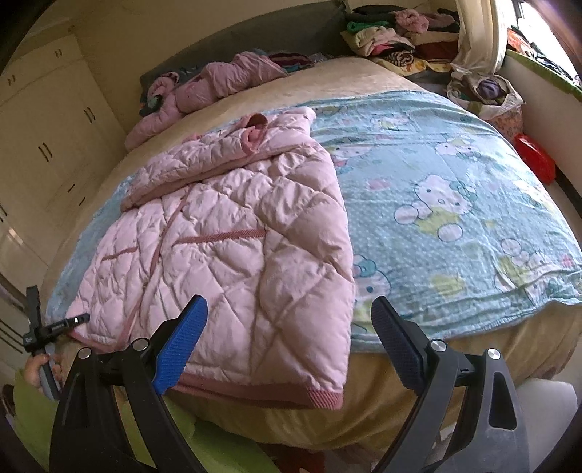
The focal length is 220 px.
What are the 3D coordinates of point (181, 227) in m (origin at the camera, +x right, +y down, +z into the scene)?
(-0.159, -0.017, 0.303)

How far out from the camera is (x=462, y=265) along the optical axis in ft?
0.581

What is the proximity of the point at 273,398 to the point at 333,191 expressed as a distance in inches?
8.91

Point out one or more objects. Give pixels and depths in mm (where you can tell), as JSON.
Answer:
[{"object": "bag", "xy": [487, 95]}, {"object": "light blue cartoon-print blanket", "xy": [455, 204], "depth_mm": 224}, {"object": "pink quilted jacket", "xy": [226, 233], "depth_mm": 267}]

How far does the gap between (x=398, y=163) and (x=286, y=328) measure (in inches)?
11.13

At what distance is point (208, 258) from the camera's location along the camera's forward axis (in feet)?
0.819

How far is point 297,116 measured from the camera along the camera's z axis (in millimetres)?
417

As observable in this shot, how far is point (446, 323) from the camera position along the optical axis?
15.0 cm

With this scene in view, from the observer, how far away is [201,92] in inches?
47.03

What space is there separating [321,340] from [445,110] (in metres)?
0.544

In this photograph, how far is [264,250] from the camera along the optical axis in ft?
0.801

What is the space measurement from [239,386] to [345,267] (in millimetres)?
142

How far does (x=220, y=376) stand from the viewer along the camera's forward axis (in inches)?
6.65

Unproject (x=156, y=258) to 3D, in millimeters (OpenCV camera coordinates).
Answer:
(-196, 29, 287)

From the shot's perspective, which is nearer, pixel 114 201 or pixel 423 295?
pixel 423 295

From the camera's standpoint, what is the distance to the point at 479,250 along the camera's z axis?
17.8 cm

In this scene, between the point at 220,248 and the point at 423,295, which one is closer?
the point at 423,295

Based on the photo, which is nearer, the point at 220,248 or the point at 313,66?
the point at 220,248
